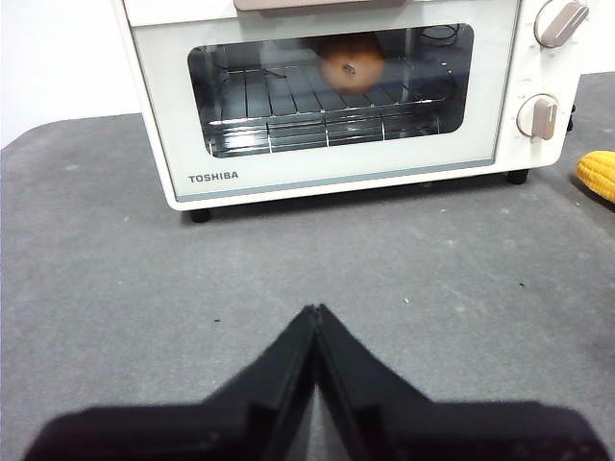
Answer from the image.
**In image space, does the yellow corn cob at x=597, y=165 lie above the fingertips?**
yes

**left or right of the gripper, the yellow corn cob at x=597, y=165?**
right

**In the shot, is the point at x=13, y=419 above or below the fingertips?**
below

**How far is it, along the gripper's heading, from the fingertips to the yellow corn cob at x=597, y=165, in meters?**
roughly 0.294 meters

